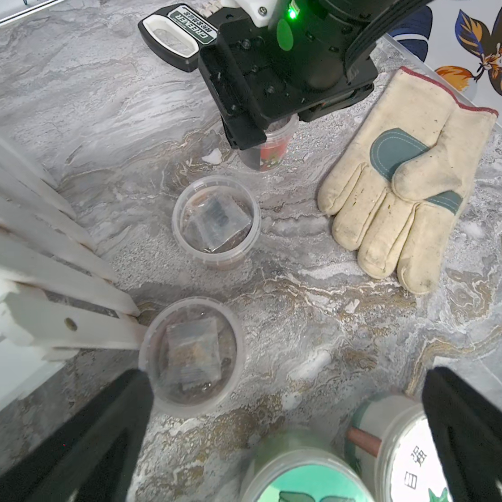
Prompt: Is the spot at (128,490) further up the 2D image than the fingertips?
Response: No.

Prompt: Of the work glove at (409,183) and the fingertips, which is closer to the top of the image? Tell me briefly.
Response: The work glove at (409,183) is closer to the top edge than the fingertips.

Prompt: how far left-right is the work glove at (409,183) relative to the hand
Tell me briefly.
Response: 12.6 centimeters right, roughly.

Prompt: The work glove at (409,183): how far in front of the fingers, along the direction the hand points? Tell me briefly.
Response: That'd be 23.0 centimeters.

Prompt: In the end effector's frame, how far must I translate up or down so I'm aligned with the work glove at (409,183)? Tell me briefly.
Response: Move the gripper 2.3 centimeters down.

